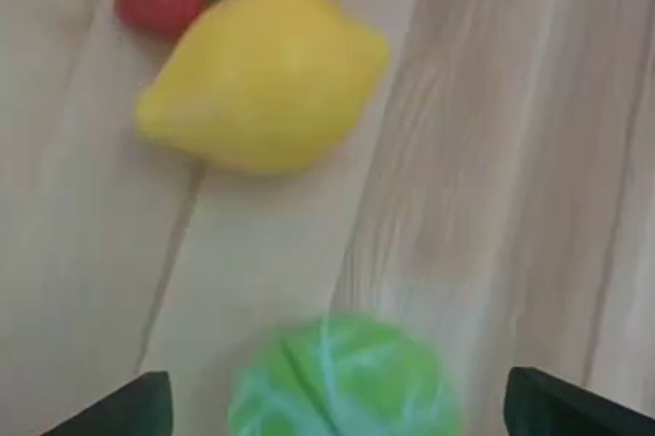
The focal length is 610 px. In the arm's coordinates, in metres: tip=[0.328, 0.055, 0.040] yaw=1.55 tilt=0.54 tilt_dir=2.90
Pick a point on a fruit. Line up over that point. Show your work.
Fruit: at (345, 423)
Spot straight below the gripper: (324, 392)
Gap right in the picture ≈ 0.004 m
Gap up in the picture ≈ -0.006 m
Picture right, in the arm's axes = (cos(yaw), sin(yaw)) = (cos(1.55), sin(1.55)) = (0.021, 1.000)
Picture up, in the arm's axes = (-sin(yaw), cos(yaw)) = (-1.000, 0.021)
Move = gap right * picture right + gap up * picture up = 0.004 * (0.021, 1.000) + (-0.006) * (-1.000, 0.021) = (0.006, 0.004) m
New position = tip + move = (0.328, 0.055) + (0.006, 0.004) = (0.334, 0.059) m
Distance to move = sqrt(0.006^2 + 0.004^2) = 0.007 m
Lined up before the move (within 0.02 m)? 0.007 < 0.02, so yes
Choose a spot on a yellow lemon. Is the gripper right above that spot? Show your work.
Yellow lemon: at (253, 103)
Spot straight below the gripper: (324, 392)
Gap right in the picture ≈ -0.015 m
Gap up in the picture ≈ 0.065 m
Picture right, in the arm's axes = (cos(yaw), sin(yaw)) = (cos(1.55), sin(1.55)) = (0.021, 1.000)
Picture up, in the arm's axes = (-sin(yaw), cos(yaw)) = (-1.000, 0.021)
Move = gap right * picture right + gap up * picture up = -0.015 * (0.021, 1.000) + 0.065 * (-1.000, 0.021) = (-0.065, -0.014) m
New position = tip + move = (0.328, 0.055) + (-0.065, -0.014) = (0.263, 0.041) m
Distance to move = sqrt((-0.065)^2 + (-0.014)^2) = 0.066 m
Lined up (within 0.02 m)? 0.066 >= 0.02, so no
